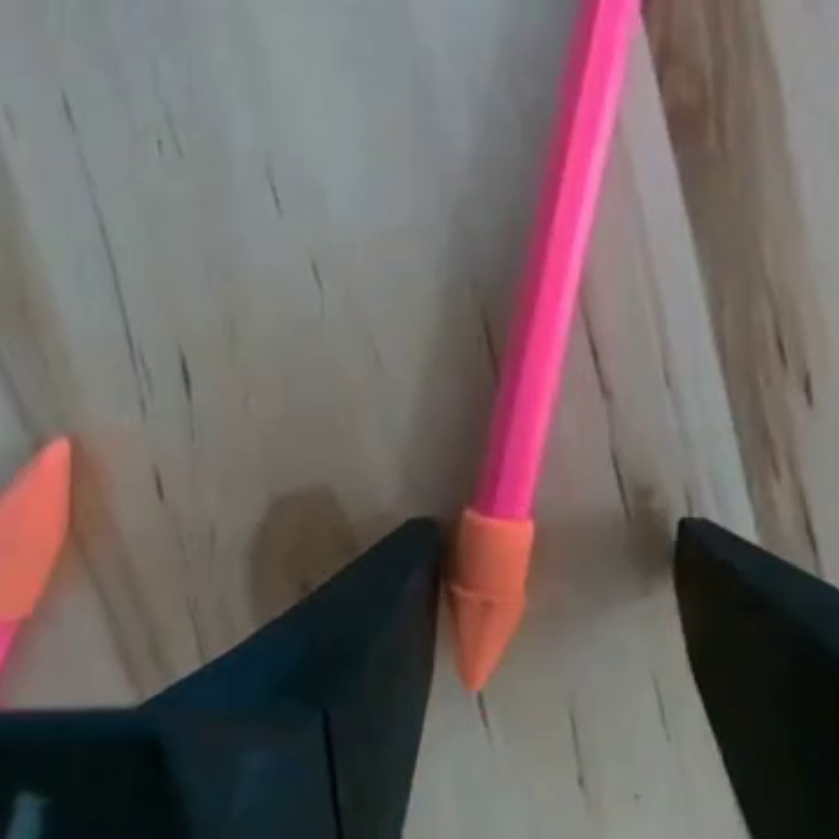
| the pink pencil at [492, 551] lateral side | left |
